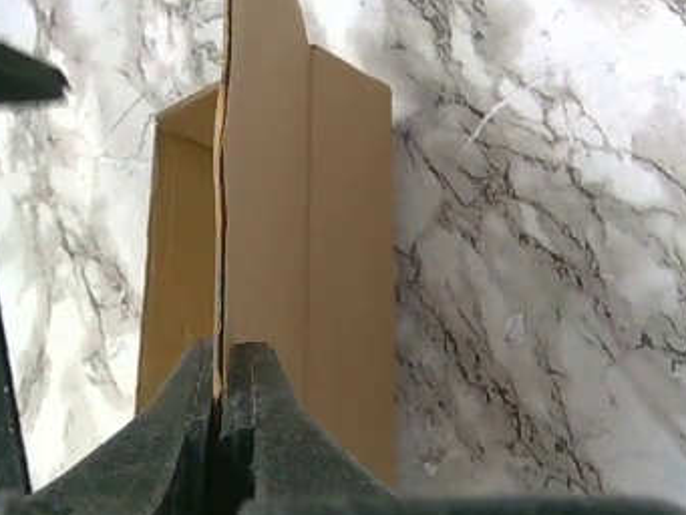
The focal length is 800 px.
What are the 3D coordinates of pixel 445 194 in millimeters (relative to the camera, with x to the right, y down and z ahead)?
(39, -24, 312)

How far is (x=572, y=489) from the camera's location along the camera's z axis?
264mm

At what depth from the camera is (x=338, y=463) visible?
0.09 meters

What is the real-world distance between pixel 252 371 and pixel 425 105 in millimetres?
222

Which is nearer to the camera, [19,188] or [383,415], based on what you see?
[383,415]

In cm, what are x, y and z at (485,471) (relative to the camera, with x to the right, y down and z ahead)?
(4.9, 7.4, 28.0)

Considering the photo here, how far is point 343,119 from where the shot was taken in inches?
10.97

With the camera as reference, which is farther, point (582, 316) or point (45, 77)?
point (582, 316)

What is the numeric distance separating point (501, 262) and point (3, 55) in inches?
7.27

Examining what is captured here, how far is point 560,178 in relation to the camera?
0.29m

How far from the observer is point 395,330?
311 mm

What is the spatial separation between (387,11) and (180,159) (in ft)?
0.36

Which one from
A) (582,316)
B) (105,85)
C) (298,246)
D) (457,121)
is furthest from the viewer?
(105,85)

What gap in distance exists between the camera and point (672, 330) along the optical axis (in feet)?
0.85

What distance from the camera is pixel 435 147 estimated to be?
0.32m

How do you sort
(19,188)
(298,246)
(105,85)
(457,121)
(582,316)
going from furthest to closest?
(19,188), (105,85), (457,121), (582,316), (298,246)

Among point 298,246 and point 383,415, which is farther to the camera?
point 383,415

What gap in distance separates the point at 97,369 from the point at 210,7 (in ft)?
0.65

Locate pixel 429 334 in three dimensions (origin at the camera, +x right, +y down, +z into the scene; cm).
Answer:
(3.2, 2.9, 30.3)

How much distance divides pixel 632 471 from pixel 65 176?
34.1 cm

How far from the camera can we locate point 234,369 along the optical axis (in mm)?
124

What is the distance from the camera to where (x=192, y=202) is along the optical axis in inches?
13.52

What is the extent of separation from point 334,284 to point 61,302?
23.3cm
